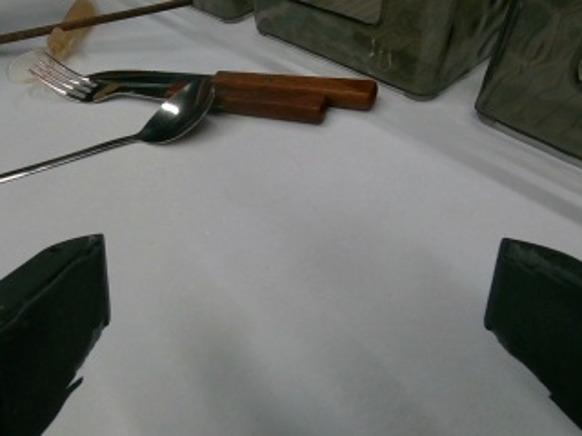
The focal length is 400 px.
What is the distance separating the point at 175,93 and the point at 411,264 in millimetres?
153

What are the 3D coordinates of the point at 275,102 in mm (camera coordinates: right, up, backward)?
(-9, 62, -214)

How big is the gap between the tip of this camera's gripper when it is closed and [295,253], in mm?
48

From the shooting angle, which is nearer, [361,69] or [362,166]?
[362,166]

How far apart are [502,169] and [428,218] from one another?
46 millimetres

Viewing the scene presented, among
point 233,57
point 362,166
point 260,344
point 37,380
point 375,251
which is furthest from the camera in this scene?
point 233,57

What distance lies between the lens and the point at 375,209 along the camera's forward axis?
171 millimetres

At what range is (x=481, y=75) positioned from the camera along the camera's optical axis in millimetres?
229

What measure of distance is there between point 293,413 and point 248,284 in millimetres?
49

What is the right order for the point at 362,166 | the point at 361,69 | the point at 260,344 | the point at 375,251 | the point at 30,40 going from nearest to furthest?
1. the point at 260,344
2. the point at 375,251
3. the point at 362,166
4. the point at 361,69
5. the point at 30,40

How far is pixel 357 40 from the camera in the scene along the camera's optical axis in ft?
0.740

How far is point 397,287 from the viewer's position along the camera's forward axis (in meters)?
0.147

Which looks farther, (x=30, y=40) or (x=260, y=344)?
(x=30, y=40)

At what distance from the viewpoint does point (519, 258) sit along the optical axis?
80 millimetres

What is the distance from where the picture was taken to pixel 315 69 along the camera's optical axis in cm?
24.7

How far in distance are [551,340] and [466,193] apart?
0.108 metres

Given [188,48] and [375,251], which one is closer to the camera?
[375,251]

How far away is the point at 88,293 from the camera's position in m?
0.074

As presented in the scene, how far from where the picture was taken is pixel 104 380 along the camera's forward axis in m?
0.130

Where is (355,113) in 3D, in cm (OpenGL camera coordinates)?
(3.4, 5.6, -21.6)

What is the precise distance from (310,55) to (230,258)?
16.2cm

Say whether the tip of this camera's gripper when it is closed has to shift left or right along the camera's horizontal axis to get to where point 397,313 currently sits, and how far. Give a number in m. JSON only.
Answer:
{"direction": "right", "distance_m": 0.038}

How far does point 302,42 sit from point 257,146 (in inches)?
3.83

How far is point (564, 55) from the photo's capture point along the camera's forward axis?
0.161m

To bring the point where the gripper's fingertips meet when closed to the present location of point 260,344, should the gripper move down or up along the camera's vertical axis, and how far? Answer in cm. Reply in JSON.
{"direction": "down", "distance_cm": 3.7}

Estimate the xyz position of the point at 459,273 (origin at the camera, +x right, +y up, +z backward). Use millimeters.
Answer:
(61, -20, -149)

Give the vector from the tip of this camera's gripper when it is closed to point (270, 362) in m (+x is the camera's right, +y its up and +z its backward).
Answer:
(-0.006, -0.042, -0.019)
